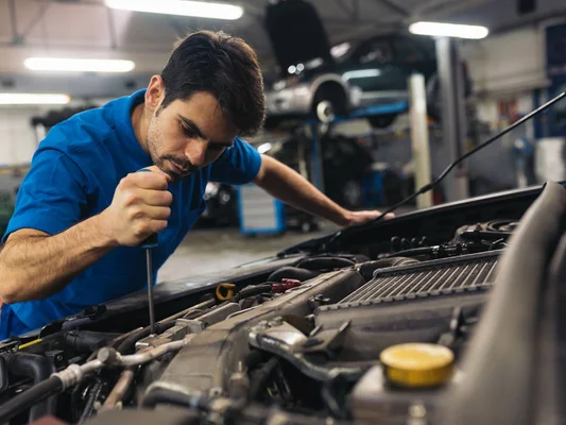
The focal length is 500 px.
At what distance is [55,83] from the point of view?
9.60m

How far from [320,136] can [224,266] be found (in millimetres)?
3129

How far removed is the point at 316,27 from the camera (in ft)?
19.5

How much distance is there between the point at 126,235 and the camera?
38.2 inches

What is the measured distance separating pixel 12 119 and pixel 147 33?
531 cm

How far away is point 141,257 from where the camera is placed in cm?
143

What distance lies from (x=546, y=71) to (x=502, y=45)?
3.60ft

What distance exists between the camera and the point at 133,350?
86cm

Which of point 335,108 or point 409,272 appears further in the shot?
point 335,108

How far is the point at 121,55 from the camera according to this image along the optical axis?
333 inches

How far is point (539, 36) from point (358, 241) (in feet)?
30.3

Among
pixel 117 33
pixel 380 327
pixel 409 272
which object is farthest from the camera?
pixel 117 33

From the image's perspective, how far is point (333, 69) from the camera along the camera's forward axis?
6137mm

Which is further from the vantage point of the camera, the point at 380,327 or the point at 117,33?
the point at 117,33

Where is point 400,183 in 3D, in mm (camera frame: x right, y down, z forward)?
(2098, -520, 8971)

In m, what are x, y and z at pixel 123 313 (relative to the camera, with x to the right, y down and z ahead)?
(-0.36, 0.23, 1.12)

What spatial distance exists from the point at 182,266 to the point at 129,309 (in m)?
4.67

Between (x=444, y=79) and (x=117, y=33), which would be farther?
(x=117, y=33)

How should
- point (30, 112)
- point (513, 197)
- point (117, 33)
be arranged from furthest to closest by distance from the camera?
point (30, 112)
point (117, 33)
point (513, 197)

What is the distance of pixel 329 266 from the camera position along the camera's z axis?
1315 mm

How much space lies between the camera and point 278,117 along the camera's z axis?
6.39m

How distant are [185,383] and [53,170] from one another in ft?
2.62

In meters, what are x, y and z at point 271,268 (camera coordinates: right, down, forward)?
(-0.03, 0.16, 1.41)
